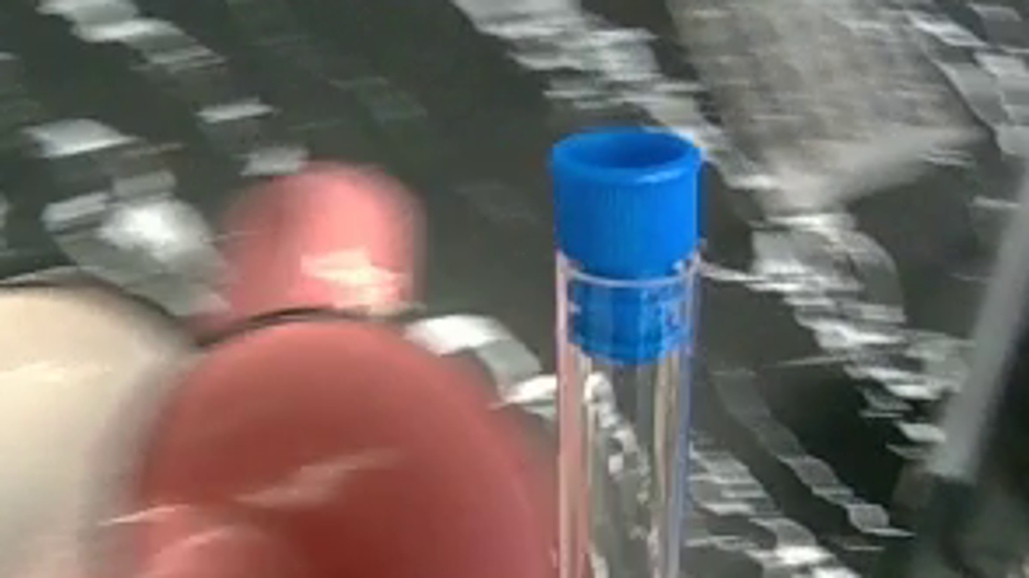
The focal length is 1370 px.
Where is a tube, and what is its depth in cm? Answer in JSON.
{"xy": [624, 183], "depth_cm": 11.5}
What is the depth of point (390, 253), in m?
0.265
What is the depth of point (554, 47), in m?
0.458
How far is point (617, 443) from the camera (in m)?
0.127
